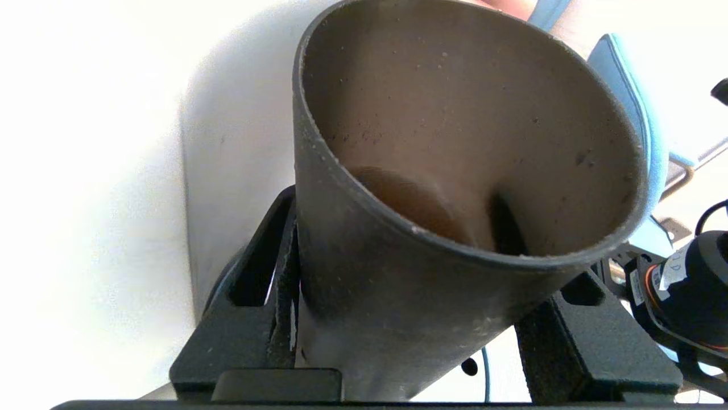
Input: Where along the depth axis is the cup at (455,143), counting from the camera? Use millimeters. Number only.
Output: 152
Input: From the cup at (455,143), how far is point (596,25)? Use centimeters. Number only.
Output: 119.9
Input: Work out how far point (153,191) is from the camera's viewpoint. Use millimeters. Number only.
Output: 71
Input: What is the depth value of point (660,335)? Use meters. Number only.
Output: 0.336
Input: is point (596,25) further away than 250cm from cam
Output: No
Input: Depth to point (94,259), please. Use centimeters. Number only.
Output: 7.3
